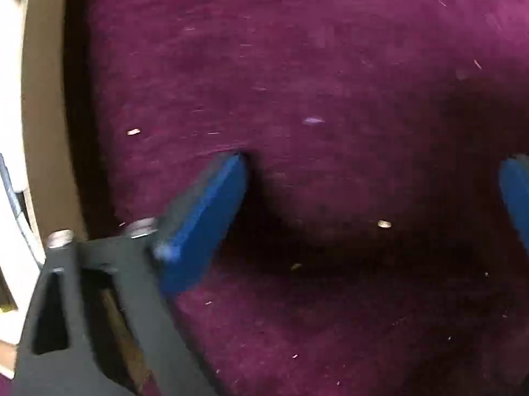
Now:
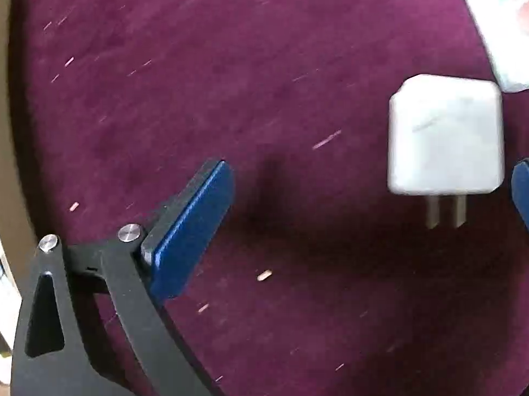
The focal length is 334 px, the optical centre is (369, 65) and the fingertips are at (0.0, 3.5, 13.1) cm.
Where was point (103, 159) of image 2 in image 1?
[184, 77]
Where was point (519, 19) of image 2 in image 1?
out of view
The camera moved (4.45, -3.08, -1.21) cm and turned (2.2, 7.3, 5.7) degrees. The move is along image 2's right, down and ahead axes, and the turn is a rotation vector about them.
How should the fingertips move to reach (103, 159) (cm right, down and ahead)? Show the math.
Same point in image 1: (184, 77)
Lens distortion: too large to triangulate
Estimated depth ≈ 12.6 cm
Right of the camera ≈ -13.8 cm
Down from the camera ≈ 4.9 cm
From the fingertips = (right, down, depth) − fingertips = (-13.8, 4.9, 12.6) − (0.0, 3.5, 13.1) = (-13.8, 1.4, -0.5) cm
Between the fingers? no
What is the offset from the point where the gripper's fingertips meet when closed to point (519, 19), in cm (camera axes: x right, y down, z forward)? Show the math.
Same point in image 1: out of view, so can't triangulate
Estimated depth ≈ 17.2 cm
Right of the camera ≈ 8.4 cm
Down from the camera ≈ -2.6 cm
From the fingertips = (right, down, depth) − fingertips = (8.4, -2.6, 17.2) − (0.0, 3.5, 13.1) = (8.4, -6.1, 4.1) cm
Between the fingers? no
